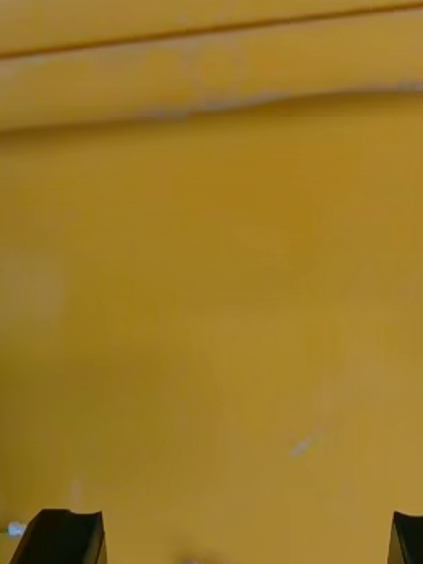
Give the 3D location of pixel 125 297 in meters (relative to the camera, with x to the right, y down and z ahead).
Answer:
(-0.030, 0.005, 0.230)

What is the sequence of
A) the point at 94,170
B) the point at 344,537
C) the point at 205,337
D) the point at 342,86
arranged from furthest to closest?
the point at 344,537
the point at 205,337
the point at 94,170
the point at 342,86

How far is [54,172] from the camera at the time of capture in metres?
0.213

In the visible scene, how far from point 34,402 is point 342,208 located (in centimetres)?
13.7

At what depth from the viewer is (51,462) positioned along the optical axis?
0.263 m

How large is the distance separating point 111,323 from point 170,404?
0.128ft

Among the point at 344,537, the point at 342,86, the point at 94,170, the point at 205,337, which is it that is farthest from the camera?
the point at 344,537

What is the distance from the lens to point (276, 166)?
206 mm

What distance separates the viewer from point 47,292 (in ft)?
0.760

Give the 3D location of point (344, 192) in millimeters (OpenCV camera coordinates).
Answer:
(44, -30, 207)

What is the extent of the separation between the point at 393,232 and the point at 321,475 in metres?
0.103

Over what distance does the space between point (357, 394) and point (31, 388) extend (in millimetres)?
122

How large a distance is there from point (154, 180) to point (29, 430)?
113mm

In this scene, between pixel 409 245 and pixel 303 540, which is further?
pixel 303 540

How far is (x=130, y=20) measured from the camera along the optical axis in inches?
5.19

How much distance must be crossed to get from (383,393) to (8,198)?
150 mm

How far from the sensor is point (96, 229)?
8.67 inches

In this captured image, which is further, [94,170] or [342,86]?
[94,170]

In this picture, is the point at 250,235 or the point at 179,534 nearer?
the point at 250,235

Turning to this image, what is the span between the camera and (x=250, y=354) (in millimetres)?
235

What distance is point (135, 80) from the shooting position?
0.447 ft

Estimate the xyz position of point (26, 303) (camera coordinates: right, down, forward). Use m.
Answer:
(-0.066, 0.007, 0.234)

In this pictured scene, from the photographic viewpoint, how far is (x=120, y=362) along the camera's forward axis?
0.241 meters
